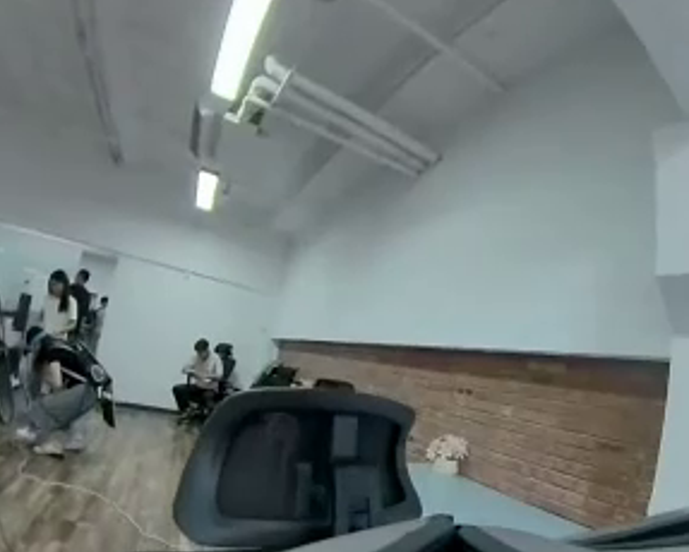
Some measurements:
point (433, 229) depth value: 2449mm
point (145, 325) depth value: 5676mm
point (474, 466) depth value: 1619mm
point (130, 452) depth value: 3519mm
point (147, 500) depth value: 2474mm
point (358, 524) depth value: 363mm
